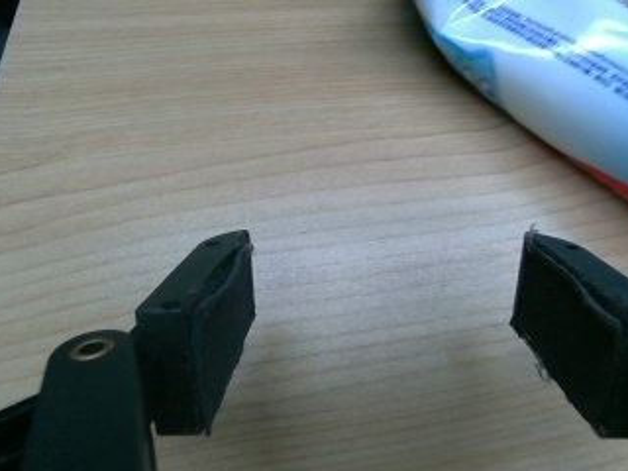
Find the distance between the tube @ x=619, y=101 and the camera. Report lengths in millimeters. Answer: 113 millimeters
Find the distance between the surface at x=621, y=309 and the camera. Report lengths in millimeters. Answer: 64 millimeters
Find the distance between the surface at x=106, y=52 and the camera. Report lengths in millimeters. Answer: 172 millimeters
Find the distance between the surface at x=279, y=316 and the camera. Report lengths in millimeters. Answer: 120 millimeters
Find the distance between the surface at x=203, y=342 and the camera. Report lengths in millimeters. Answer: 72 millimeters
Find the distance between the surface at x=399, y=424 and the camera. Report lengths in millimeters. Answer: 106 millimeters
